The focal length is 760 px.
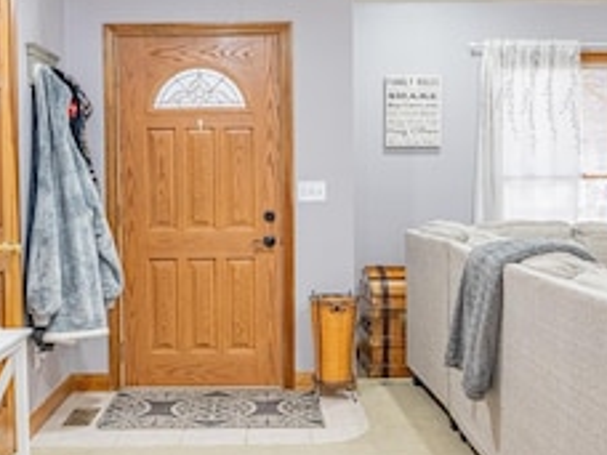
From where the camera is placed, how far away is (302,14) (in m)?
4.11

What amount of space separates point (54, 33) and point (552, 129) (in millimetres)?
3211

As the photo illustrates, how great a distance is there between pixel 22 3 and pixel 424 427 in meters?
2.66

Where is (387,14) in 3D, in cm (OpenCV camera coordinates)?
(55, -143, 510)

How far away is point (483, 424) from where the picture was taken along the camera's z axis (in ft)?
9.63

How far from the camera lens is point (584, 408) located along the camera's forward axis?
2004mm

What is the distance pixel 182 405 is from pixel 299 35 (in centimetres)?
206

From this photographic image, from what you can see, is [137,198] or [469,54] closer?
[137,198]

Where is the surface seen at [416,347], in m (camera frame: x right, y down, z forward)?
(0.61, 0.65, 4.18)

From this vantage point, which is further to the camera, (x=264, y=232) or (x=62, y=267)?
(x=264, y=232)

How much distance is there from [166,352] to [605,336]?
9.37ft

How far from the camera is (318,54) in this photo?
413cm

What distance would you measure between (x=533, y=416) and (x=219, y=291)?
2.23m

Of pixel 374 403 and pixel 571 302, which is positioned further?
pixel 374 403

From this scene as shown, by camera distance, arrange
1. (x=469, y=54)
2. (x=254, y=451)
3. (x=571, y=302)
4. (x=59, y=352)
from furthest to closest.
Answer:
(x=469, y=54)
(x=59, y=352)
(x=254, y=451)
(x=571, y=302)

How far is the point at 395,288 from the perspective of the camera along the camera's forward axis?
177 inches

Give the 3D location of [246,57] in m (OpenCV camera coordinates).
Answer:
(-0.32, -0.94, 4.17)

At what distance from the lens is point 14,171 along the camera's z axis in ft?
10.6

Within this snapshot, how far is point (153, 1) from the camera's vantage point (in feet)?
13.4

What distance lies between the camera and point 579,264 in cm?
255

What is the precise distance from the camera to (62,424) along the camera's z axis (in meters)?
3.64

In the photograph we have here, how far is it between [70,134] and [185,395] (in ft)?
5.00

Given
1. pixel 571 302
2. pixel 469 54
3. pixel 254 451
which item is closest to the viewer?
pixel 571 302
